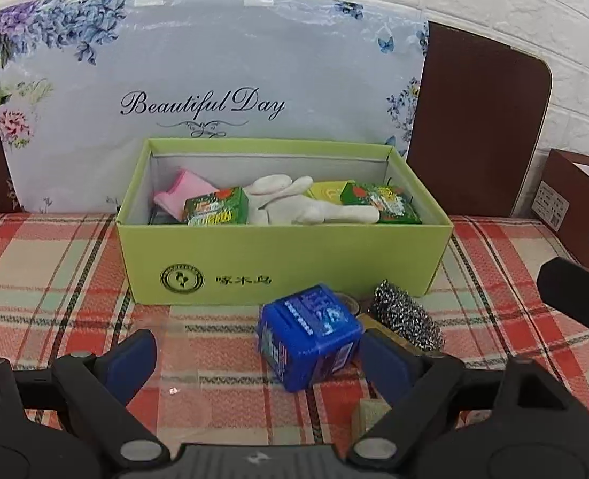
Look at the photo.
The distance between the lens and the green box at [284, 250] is 31.5 cm.
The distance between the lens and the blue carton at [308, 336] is 26.7 cm.
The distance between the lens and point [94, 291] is 33.5 cm.
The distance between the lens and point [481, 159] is 48.9 cm.
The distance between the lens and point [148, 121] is 39.3 cm.
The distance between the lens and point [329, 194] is 41.4 cm.
